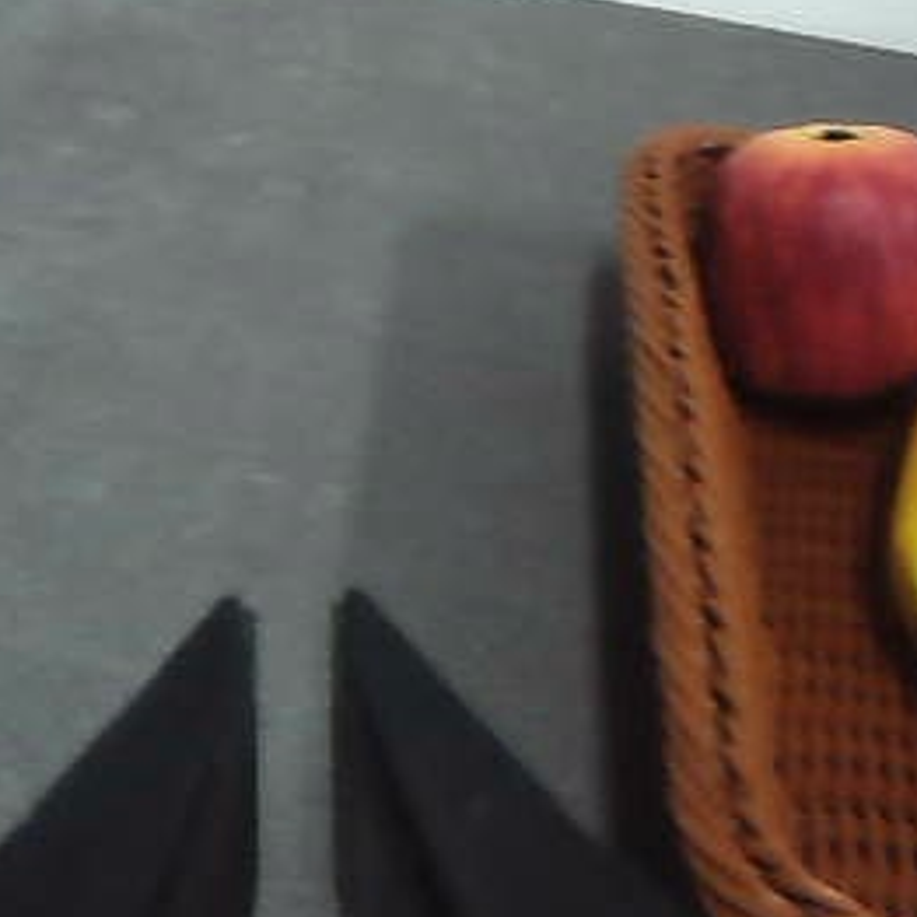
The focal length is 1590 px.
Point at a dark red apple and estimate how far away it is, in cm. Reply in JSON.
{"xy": [841, 225], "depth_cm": 39.5}
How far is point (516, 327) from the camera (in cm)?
47.2
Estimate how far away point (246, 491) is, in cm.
38.8
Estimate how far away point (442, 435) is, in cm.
41.8
